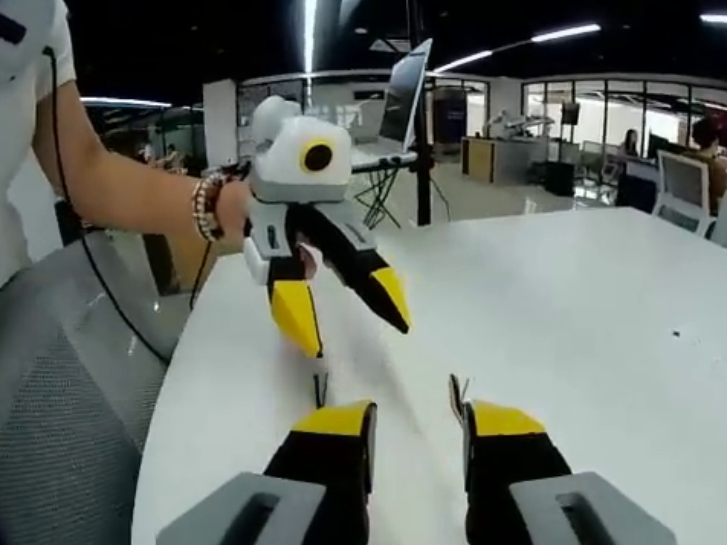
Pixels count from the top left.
[request] Please report the distance between the lens and the surface at (216, 275).
[reply] ~20.9 in
[request] Okay, the surface at (232, 84) versus the surface at (257, 190): which one's closer to the camera?
[reply] the surface at (257, 190)
[request] Identify whichever of the surface at (458, 263) and the surface at (188, 103) lies farther from the camera.
[reply] the surface at (188, 103)
[request] So how far away from us is the surface at (326, 38) in this picture?
[reply] ~166.0 in
[request] How far away from the viewer does the surface at (355, 286) sit?
[reply] ~9.4 in
